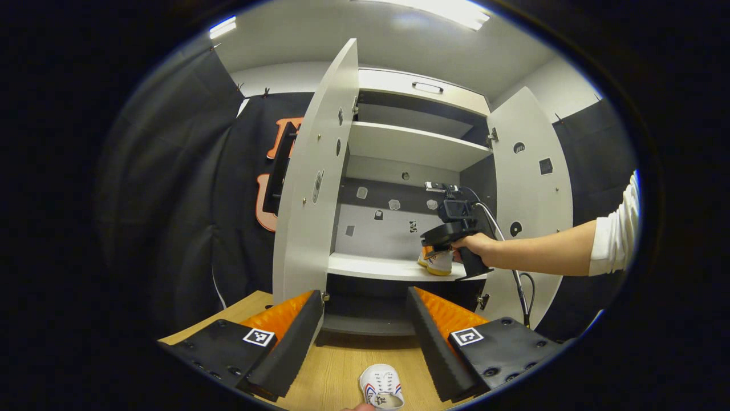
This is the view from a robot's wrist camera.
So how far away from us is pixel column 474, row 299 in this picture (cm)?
42.8 centimeters.
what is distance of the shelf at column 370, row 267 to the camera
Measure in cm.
47.4 centimeters.
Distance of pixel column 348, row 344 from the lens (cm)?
42.3 centimeters.
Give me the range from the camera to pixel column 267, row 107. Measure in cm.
84.9 centimeters.
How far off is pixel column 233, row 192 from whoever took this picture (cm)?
77.4 centimeters.
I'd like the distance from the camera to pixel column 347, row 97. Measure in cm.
33.2 centimeters.
